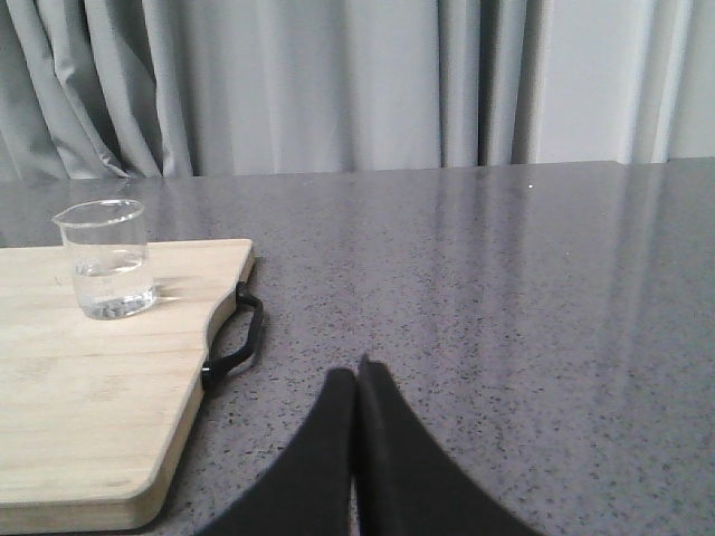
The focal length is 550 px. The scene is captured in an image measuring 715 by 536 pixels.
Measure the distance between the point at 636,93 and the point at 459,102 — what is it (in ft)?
0.741

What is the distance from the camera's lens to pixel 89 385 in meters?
0.262

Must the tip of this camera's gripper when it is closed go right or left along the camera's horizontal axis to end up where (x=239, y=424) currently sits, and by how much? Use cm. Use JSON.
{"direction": "left", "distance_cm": 5.8}

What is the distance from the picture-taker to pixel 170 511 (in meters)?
0.213

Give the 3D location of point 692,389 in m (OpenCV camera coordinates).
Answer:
(0.165, 0.066, 0.275)

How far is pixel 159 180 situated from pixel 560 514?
2.181ft

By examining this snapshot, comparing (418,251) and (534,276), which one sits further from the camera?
(418,251)

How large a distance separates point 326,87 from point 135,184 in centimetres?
28.2

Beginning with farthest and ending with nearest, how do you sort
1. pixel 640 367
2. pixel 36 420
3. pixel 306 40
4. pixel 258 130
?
pixel 258 130 > pixel 306 40 > pixel 640 367 > pixel 36 420

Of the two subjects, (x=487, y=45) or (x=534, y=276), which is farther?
(x=487, y=45)

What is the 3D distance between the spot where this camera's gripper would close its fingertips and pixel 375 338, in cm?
21.4

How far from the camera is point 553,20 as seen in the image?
0.693 m

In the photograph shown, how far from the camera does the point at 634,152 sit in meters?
0.744

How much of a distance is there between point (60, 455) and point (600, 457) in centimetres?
22.0

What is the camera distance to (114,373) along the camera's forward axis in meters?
0.271

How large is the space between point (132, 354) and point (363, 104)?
0.533 m

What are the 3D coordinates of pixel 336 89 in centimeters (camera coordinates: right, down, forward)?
(-3.3, -22.1, 73.0)

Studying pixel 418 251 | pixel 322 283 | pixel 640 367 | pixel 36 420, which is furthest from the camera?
pixel 418 251

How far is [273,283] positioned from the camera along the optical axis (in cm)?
41.3

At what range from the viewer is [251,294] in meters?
0.397

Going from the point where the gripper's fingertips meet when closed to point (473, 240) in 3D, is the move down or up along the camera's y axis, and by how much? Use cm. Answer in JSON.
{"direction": "up", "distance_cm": 4.5}

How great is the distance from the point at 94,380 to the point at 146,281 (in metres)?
0.088

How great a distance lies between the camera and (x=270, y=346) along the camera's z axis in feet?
1.072

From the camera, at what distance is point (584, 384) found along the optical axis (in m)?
0.282

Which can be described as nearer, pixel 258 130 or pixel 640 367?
pixel 640 367

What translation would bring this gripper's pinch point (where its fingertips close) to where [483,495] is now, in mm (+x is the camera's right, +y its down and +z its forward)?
(15, -2, -48)

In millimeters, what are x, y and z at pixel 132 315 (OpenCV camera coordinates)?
(-138, 36, 331)
